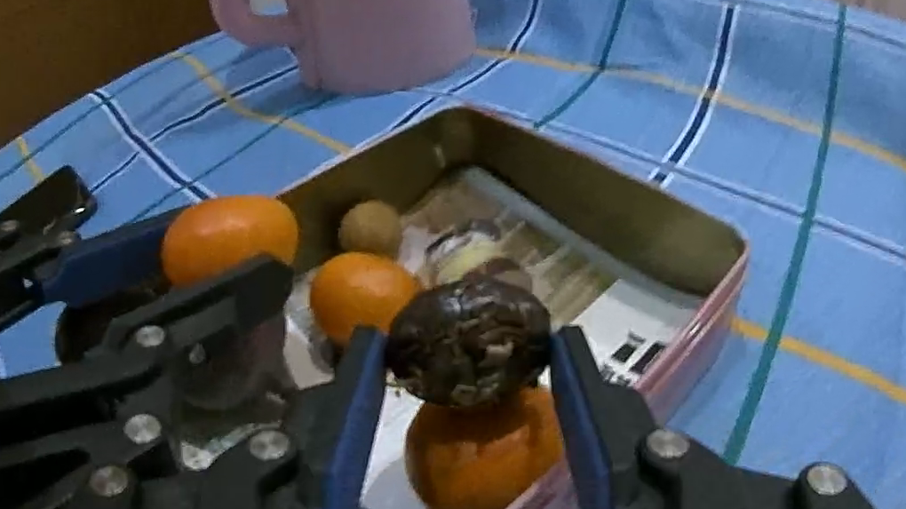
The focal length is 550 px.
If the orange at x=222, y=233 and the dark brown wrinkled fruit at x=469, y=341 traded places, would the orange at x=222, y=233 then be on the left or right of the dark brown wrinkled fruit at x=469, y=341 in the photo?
Right
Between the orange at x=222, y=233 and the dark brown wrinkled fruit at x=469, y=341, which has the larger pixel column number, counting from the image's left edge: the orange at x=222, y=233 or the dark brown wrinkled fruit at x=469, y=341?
The dark brown wrinkled fruit
